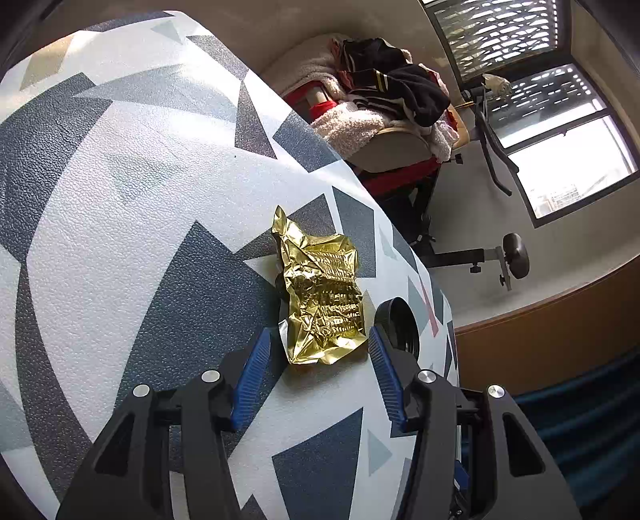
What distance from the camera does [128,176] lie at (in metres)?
0.114

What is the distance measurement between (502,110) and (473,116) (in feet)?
1.398

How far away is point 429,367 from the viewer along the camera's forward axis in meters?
0.371

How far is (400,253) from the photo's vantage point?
0.428 meters

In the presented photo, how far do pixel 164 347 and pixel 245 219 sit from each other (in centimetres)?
11.2

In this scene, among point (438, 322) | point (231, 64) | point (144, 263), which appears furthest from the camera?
point (438, 322)

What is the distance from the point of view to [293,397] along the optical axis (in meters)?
0.159

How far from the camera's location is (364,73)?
0.594 meters

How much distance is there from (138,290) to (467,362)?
883 millimetres

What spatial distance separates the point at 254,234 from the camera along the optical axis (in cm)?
18.5

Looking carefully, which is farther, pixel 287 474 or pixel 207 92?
pixel 207 92

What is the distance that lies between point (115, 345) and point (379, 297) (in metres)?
0.284

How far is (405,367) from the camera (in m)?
0.085

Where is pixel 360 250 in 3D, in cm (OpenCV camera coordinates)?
(5.3, -2.0, 31.1)

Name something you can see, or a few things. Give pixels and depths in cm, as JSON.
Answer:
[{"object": "crumpled gold wrapper", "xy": [320, 288], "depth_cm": 18.2}]

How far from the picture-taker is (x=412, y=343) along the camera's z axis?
304 mm

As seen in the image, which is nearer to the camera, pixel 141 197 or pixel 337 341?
pixel 141 197

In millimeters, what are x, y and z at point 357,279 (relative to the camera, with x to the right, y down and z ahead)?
(45, 15, 279)
